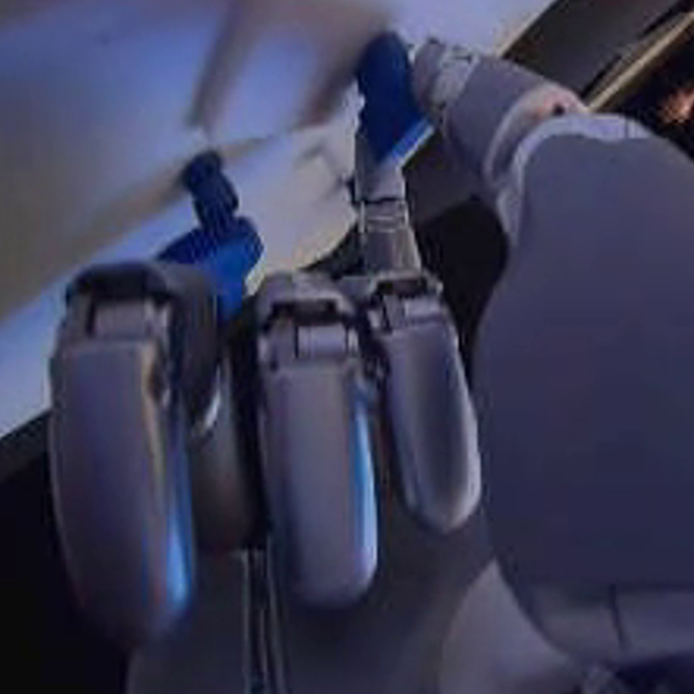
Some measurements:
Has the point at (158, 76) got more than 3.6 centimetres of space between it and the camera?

Yes.

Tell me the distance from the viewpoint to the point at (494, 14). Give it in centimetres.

13.5 centimetres.

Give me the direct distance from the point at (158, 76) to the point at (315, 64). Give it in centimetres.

4.4 centimetres.

